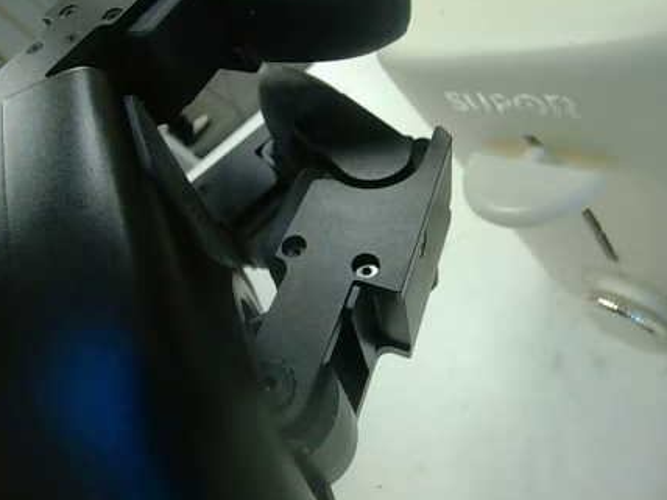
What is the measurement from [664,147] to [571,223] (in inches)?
2.14

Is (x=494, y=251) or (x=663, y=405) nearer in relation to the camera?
(x=663, y=405)

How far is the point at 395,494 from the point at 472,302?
0.11m

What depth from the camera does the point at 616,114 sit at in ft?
0.34

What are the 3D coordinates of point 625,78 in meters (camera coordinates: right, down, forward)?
(0.057, -0.034, 0.095)

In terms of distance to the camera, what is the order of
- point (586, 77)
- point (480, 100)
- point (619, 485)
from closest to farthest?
point (586, 77), point (480, 100), point (619, 485)

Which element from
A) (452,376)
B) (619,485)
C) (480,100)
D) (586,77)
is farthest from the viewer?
(452,376)

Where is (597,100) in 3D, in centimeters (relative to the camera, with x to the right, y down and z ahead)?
(5.6, -3.2, 10.4)

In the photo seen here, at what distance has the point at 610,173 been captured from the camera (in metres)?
0.12

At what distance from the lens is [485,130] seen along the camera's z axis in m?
0.14

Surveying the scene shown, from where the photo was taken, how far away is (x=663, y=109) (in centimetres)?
9.8

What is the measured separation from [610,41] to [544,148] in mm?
40

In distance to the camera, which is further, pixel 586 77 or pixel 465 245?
pixel 465 245

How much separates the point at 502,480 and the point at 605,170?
0.15 m

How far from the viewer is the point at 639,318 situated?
17.0cm

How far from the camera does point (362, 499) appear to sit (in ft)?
0.85

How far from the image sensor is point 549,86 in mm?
109

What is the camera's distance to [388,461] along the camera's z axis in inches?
10.30

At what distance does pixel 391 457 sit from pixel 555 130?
0.20 meters

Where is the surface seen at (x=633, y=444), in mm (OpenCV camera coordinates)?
(112, 72, 200)

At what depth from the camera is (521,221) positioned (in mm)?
127

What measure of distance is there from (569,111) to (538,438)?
16.0cm

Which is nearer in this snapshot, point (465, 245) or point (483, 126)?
point (483, 126)
